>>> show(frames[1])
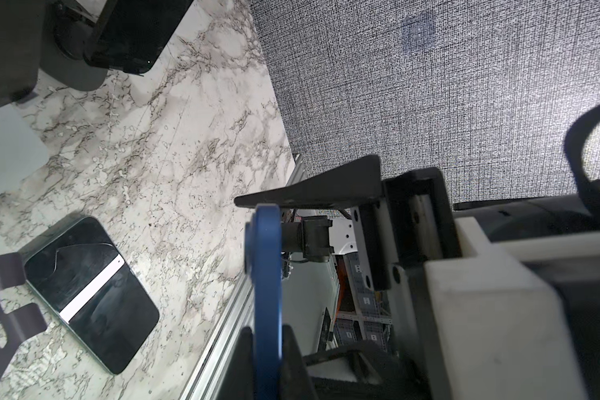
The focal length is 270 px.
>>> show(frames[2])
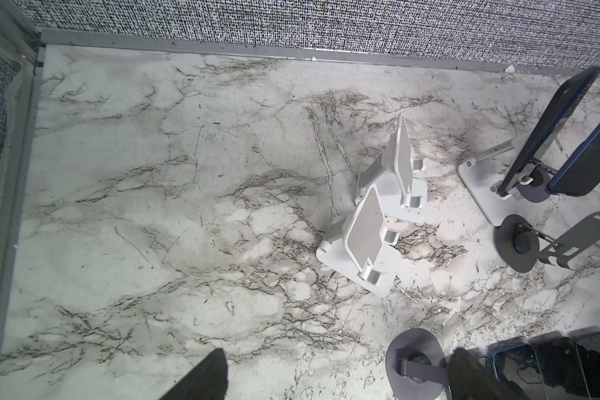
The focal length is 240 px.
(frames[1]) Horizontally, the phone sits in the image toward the left.
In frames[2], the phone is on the right.
